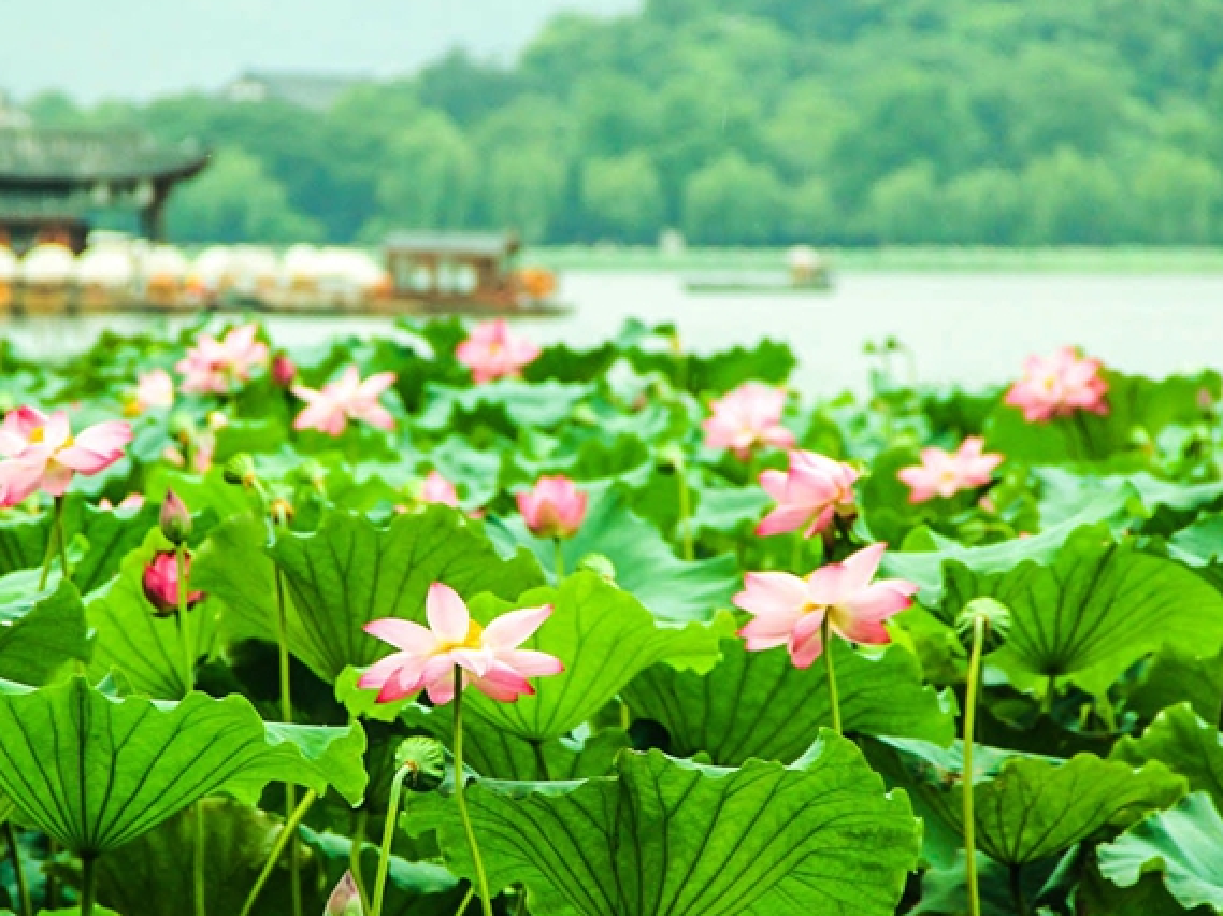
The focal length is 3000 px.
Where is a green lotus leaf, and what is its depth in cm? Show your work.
Location: (693, 850)
Edges: (409, 820), (916, 850)
Apparent size = √((916 - 409)² + (850 - 820)²) = 508 px
True size ≈ 55.3 cm
Depth = focal length · true size / apparent size = 3000 · 55.3 / 508 = 326.6 cm
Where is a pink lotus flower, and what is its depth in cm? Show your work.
Location: (458, 650)
Edges: (366, 667), (557, 659)
Apparent size = √((557 - 366)² + (667 - 659)²) = 191 px
True size ≈ 20.7 cm
Depth = focal length · true size / apparent size = 3000 · 20.7 / 191 = 325.1 cm
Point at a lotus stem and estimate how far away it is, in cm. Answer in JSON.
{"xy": [966, 831], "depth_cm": 363.3}
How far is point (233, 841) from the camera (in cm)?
393.7
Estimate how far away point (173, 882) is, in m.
3.927
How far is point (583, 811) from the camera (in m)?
3.216
